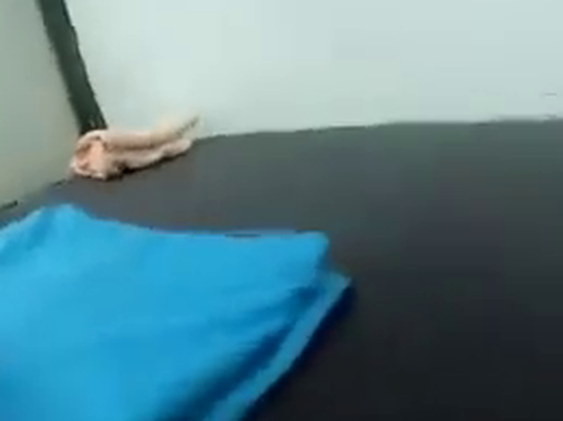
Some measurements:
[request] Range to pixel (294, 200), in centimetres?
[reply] Pixel (294, 200) sits 36.7 cm from the camera.
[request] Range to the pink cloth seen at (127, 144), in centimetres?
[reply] The pink cloth seen at (127, 144) sits 64.0 cm from the camera.
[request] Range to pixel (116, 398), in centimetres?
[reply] Pixel (116, 398) sits 12.3 cm from the camera.
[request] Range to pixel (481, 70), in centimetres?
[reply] Pixel (481, 70) sits 49.9 cm from the camera.
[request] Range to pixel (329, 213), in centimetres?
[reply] Pixel (329, 213) sits 32.3 cm from the camera.
